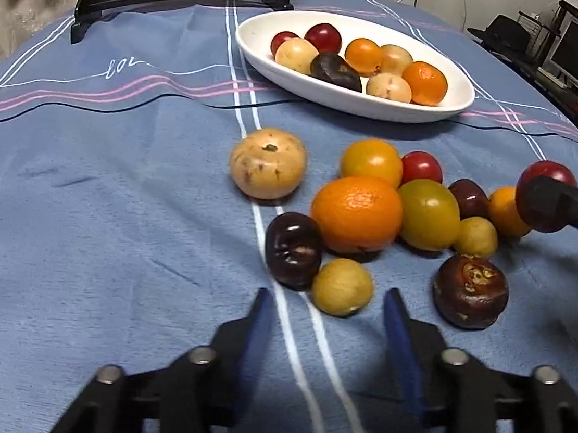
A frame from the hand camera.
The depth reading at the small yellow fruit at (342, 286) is 13 cm.
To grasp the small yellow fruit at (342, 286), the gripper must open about 3 cm.
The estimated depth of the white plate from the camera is 31 cm.
